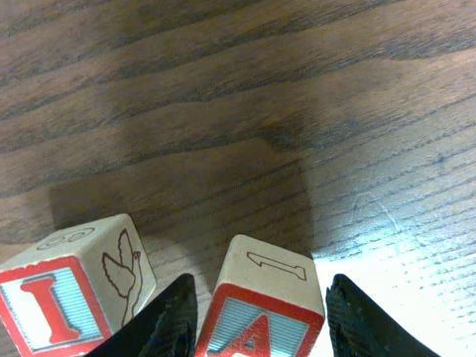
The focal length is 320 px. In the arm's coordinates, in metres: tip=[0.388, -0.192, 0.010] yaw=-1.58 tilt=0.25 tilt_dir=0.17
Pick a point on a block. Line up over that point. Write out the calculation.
Block: at (68, 291)
Going straight down, the gripper lands at: (255, 292)
Error right in the picture ~ -0.049 m
Error up in the picture ~ 0.006 m
Picture right, in the arm's axes = (cos(yaw), sin(yaw)) = (cos(-1.58), sin(-1.58)) = (-0.009, -1.000)
Picture up, in the arm's axes = (-sin(yaw), cos(yaw)) = (1.000, -0.009)
Move = error right * picture right + error up * picture up = -0.049 * (-0.009, -1.000) + 0.006 * (1.000, -0.009) = (0.006, 0.049) m
Target = tip + move = (0.388, -0.192) + (0.006, 0.049) = (0.394, -0.143) m
Distance to move = sqrt(0.006**2 + 0.049**2) = 0.049 m
Lined up to begin with (within 0.02 m)? 0.049 >= 0.02, so no
